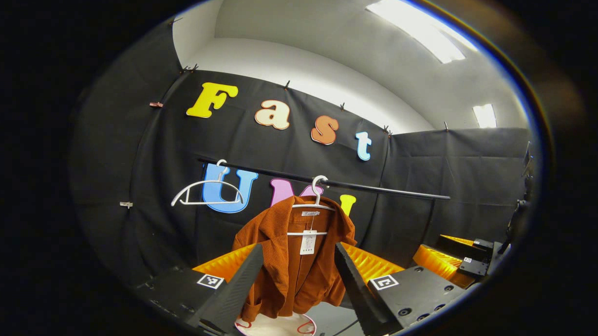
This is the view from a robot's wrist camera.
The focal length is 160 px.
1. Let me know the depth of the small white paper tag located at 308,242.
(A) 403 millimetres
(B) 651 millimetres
(A)
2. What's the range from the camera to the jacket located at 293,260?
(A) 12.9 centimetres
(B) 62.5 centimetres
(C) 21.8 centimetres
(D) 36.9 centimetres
(D)
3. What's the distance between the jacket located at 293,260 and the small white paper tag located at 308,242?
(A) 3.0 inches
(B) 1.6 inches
(A)
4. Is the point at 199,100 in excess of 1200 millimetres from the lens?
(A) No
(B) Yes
(A)
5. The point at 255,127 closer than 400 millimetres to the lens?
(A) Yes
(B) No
(B)
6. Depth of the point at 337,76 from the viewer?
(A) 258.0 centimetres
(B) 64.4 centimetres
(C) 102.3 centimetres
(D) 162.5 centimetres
(D)
